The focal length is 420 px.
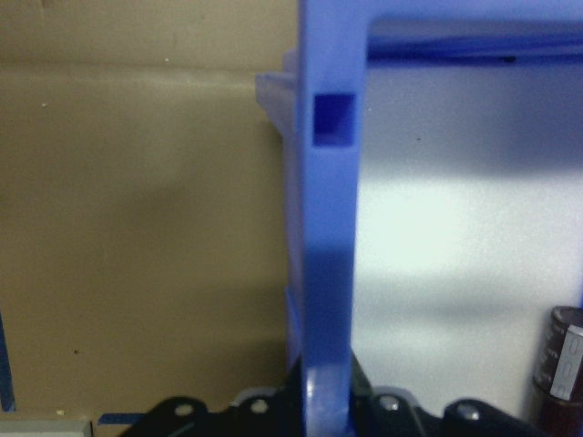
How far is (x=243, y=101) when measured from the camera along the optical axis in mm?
250

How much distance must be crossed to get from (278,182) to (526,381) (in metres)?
0.211

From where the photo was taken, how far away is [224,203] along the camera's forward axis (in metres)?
0.267

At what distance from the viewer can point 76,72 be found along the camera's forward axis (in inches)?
9.50

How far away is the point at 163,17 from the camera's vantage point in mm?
237

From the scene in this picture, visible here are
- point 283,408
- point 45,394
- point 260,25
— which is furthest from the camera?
point 45,394

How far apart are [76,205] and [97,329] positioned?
0.283ft

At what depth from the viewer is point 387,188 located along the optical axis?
9.08 inches

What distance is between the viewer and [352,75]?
0.283ft

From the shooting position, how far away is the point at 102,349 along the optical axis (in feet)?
0.946

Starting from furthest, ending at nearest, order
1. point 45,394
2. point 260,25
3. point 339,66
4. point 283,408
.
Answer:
point 45,394, point 260,25, point 283,408, point 339,66

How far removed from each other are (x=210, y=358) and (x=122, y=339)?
0.061 meters

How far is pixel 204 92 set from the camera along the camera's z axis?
0.248 metres

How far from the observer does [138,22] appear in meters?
0.237

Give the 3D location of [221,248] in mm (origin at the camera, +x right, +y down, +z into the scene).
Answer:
(-48, 20, 275)

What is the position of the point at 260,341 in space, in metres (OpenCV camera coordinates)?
(-0.024, 0.087, 0.294)

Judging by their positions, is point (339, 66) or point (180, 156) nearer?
point (339, 66)

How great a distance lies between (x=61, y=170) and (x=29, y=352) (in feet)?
0.428

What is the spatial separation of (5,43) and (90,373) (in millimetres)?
216

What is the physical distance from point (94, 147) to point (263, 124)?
4.04 inches

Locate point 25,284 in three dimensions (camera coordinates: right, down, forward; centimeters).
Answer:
(-17.5, 4.3, 27.3)

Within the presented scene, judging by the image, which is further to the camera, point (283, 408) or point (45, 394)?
point (45, 394)

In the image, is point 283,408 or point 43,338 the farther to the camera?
point 43,338
